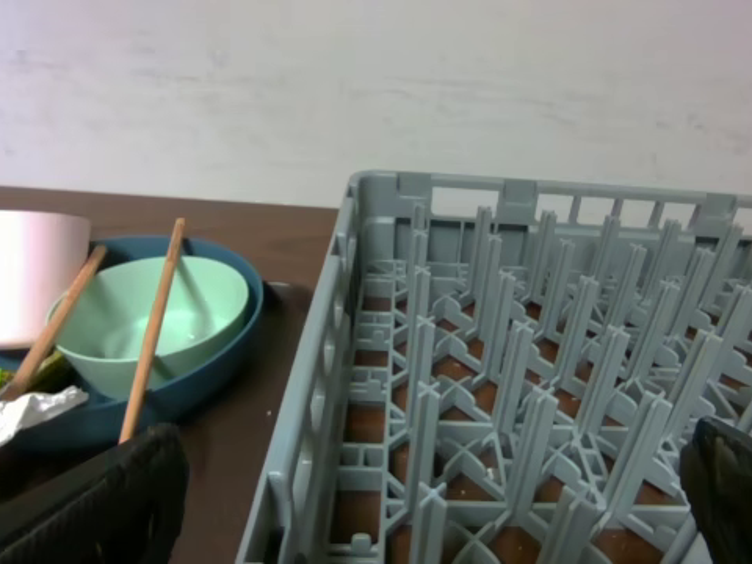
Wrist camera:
The camera depth at the mint green bowl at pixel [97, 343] is 34.4 cm.
With the gripper as reference, the mint green bowl sits to the left.
